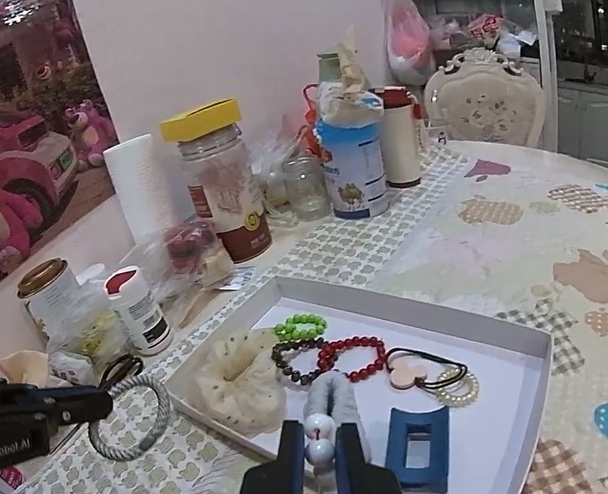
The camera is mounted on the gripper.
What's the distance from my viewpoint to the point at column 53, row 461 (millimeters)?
333 millimeters

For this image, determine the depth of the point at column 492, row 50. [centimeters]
136.8 centimeters

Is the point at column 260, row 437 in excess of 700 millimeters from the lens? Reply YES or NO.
NO

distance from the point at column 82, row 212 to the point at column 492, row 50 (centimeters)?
157.2 centimeters

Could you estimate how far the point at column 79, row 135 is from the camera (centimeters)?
51.6 centimeters

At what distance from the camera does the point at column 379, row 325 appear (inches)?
16.6 inches

